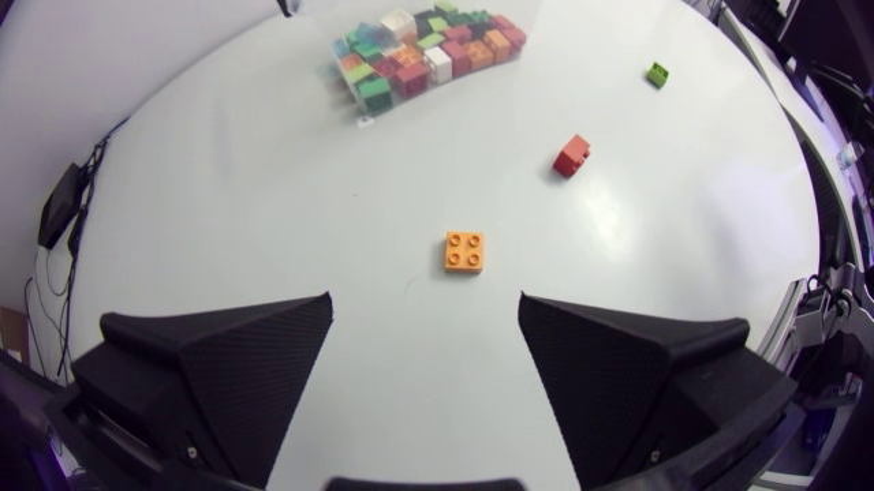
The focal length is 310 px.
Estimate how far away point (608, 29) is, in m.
0.39
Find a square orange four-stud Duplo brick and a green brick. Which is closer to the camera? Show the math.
Square orange four-stud Duplo brick: at (462, 261), depth ≈ 25.6 cm
Green brick: at (657, 75), depth ≈ 32.4 cm
Depths: 25.6 < 32.4
Answer: square orange four-stud Duplo brick
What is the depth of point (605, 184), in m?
0.29
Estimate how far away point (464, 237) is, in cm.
26.2
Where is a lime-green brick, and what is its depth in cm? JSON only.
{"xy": [432, 40], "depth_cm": 26.9}
